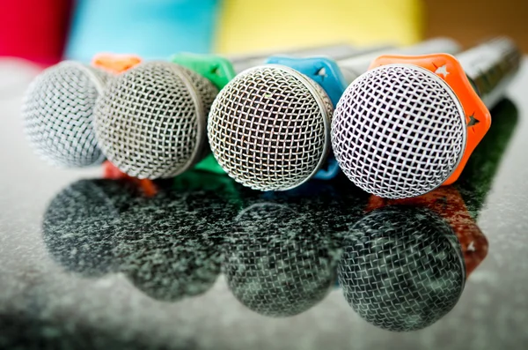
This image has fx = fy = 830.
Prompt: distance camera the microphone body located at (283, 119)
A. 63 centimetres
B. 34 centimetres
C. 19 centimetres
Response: B

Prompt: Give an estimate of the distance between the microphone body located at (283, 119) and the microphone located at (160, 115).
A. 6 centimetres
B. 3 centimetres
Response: A

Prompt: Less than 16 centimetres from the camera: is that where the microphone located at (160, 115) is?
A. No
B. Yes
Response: A

